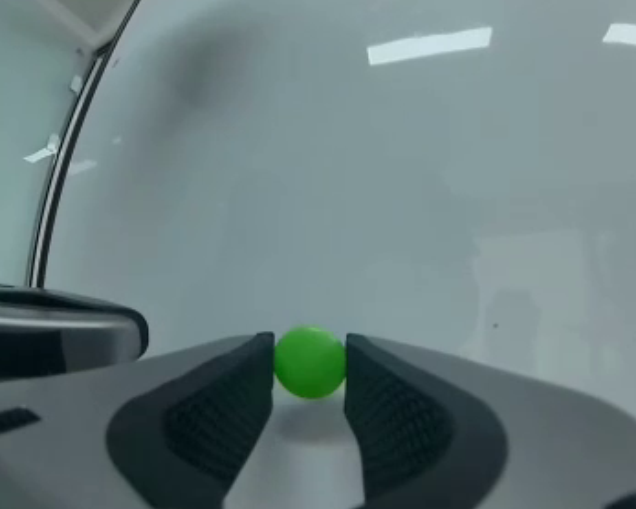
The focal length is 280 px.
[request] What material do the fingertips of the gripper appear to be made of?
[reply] They appear to be made of a dark, flexible material such as rubber or soft plastic.
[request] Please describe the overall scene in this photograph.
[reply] A gripper with two dark, textured fingers is positioned around a round, bright green object in front of a glossy, pale grey surface. Bright light reflections appear on the upper part of the surface. A dark-edged frame runs along the left side, with a black and silver object below it.
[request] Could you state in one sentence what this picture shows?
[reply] The picture shows a gripper with its two fingers on either side of a round green object, against a smooth, shiny, pale surface.
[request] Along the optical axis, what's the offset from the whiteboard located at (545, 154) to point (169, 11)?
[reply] 136 mm
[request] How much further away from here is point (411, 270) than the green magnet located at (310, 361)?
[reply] 34 mm
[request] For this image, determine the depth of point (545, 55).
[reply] 119 mm
